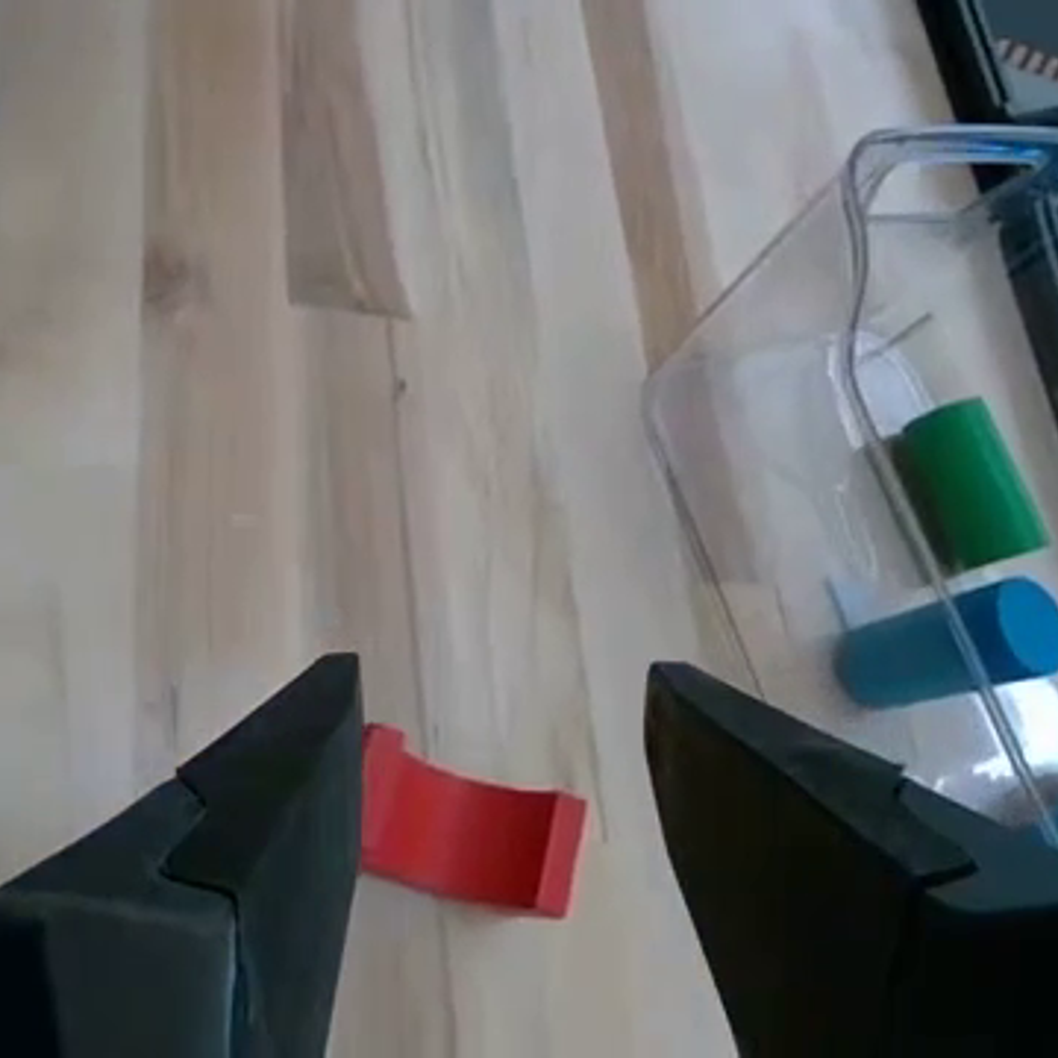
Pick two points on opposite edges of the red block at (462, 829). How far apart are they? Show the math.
True span ≈ 2.9 cm
Edges: (441, 895), (478, 783)
Span in the image = √((478 - 441)² + (895 - 783)²) = 118 px
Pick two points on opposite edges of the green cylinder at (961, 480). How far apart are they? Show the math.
True span ≈ 6.1 cm
Edges: (929, 412), (1000, 560)
Span in the image = √((1000 - 929)² + (560 - 412)²) = 164 px
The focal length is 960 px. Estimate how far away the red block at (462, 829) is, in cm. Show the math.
Depth = focal length · true span / span in the image = 960 · 2.9 / 118 = 23.6 cm
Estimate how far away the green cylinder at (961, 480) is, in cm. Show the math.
Depth = focal length · true span / span in the image = 960 · 6.1 / 164 = 35.7 cm
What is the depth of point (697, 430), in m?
0.340
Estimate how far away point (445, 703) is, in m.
0.266
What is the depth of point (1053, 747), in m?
0.359
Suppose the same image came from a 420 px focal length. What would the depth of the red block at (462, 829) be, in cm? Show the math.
Depth = focal length · true span / span in the image = 420 · 2.9 / 118 = 10.3 cm
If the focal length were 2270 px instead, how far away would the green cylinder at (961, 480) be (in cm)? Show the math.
Depth = focal length · true span / span in the image = 2270 · 6.1 / 164 = 84.4 cm
